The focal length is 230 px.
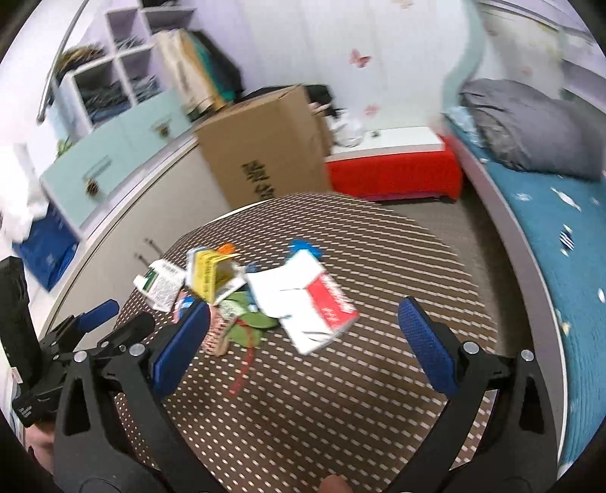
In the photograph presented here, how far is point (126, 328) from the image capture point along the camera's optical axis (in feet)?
0.392

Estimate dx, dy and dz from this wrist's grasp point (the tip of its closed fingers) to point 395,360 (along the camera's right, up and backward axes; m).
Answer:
(0.083, -0.080, -0.052)

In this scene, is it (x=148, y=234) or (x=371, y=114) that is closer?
(x=148, y=234)

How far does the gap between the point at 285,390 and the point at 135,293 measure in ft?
1.178

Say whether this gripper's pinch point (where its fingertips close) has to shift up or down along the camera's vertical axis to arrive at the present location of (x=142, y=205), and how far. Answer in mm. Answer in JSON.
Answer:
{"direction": "up", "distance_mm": 137}

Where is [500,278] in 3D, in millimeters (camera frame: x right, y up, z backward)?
(934, -213, -804)

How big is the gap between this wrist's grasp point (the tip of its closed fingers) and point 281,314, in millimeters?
105

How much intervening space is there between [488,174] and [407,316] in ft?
3.431

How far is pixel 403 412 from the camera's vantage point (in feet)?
0.466

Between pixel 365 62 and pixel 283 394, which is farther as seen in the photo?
pixel 365 62

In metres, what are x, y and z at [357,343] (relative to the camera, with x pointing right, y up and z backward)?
(0.052, -0.107, -0.206)

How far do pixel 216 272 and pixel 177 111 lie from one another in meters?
1.005

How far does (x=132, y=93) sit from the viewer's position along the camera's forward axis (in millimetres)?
645

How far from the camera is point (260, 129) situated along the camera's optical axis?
32.40 inches

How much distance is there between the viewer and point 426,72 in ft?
3.356

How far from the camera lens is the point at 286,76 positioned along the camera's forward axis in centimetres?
124.7

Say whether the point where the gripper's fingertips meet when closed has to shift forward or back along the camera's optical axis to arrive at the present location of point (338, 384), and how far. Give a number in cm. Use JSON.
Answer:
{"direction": "forward", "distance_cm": 5.1}

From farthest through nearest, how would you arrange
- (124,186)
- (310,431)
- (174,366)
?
(124,186) > (310,431) > (174,366)

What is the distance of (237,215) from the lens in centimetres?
44.0

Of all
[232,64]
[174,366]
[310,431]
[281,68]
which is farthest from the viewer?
[281,68]

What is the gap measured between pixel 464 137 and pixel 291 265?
128.7 cm

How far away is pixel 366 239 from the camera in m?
0.302

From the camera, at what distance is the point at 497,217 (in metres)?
0.710

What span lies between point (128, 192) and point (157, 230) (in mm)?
205

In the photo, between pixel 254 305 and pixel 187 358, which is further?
pixel 254 305

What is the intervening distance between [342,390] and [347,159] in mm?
1212

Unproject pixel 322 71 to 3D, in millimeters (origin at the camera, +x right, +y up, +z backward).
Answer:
(109, 1006, -1189)
